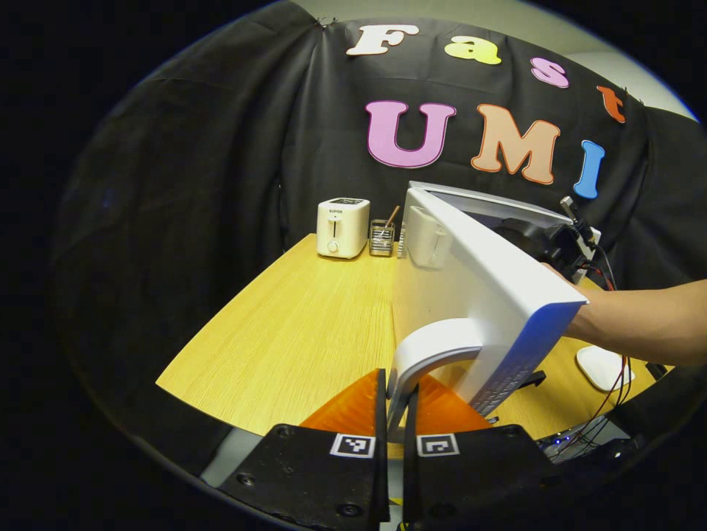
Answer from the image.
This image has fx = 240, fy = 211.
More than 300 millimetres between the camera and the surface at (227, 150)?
Yes.

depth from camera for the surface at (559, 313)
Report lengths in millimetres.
61 millimetres.

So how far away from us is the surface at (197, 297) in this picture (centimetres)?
61.6 centimetres.

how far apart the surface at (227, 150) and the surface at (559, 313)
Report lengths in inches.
31.2 inches.

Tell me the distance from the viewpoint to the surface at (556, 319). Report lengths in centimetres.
6.2 centimetres.

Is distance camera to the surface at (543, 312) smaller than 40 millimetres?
No.

